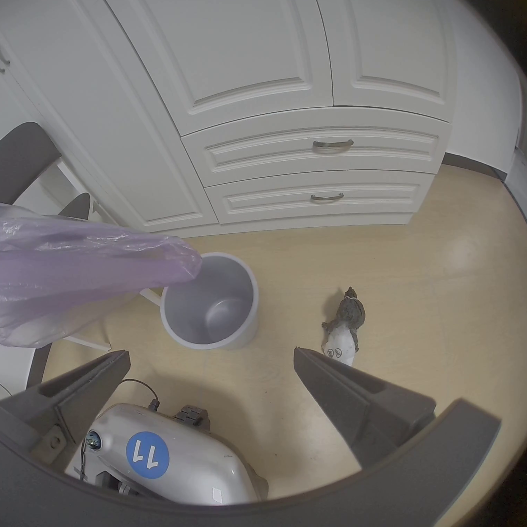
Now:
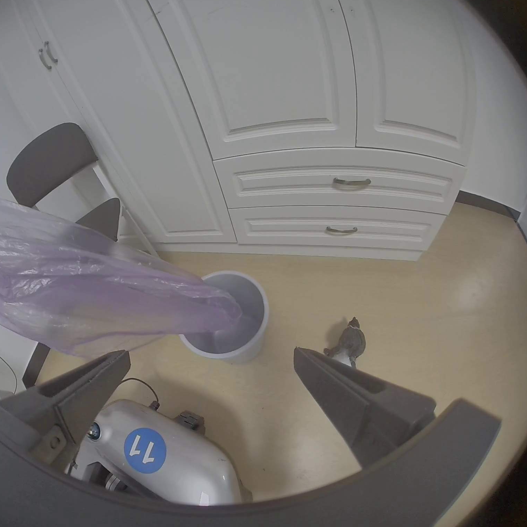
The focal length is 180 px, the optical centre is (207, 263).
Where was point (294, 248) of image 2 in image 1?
[279, 222]
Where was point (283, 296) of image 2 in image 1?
[273, 273]
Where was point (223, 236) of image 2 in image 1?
[203, 218]
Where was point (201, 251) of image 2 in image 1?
[183, 237]
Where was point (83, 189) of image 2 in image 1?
[52, 189]
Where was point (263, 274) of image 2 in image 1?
[249, 253]
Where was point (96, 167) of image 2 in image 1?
[61, 163]
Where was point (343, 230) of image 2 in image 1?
[329, 198]
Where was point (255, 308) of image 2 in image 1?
[244, 289]
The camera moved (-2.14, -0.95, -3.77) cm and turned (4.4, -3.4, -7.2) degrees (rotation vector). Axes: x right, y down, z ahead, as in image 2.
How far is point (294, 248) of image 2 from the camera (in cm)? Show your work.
Same point in image 1: (279, 222)
Lens distortion: small
Corrected for the turn = (279, 222) rotated by (-4.4, 3.4, 7.2) degrees = (294, 245)
Shift in y = 245 - 248 = -3 px, too small to triangulate
Depth ≈ 68.7 cm
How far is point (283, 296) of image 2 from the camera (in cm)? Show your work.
Same point in image 1: (273, 273)
Lens distortion: small
Corrected for the turn = (273, 273) rotated by (-4.4, 3.4, 7.2) degrees = (283, 297)
Shift in y = 297 - 296 = 1 px, too small to triangulate
Depth ≈ 63.5 cm
